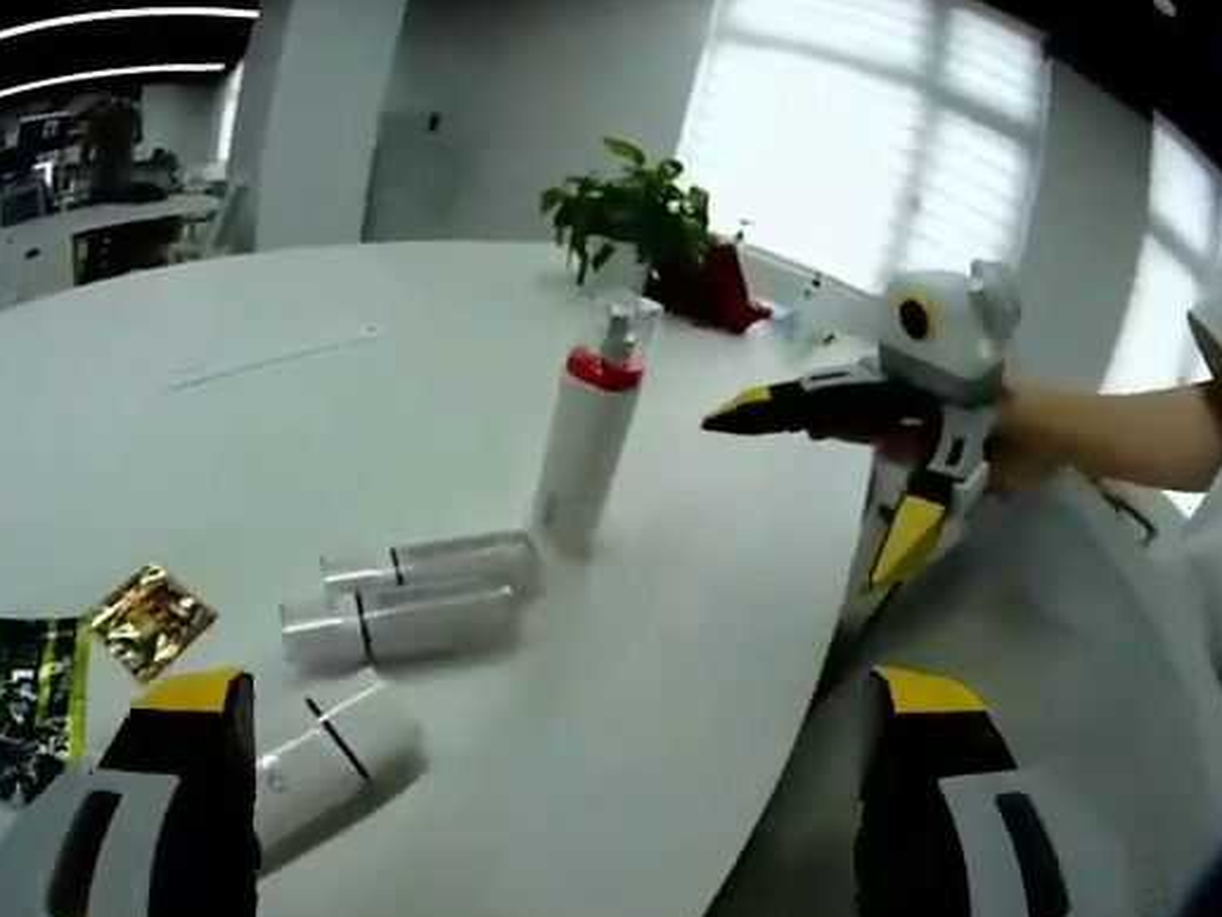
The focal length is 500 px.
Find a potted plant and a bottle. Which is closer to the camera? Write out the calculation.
Potted plant: pixel (638, 209), depth ≈ 90.4 cm
Bottle: pixel (597, 394), depth ≈ 27.4 cm
Comparison: 27.4 < 90.4
Closer to the camera: bottle
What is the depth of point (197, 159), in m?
3.700
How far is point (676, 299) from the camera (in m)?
1.090
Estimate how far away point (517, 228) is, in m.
2.885
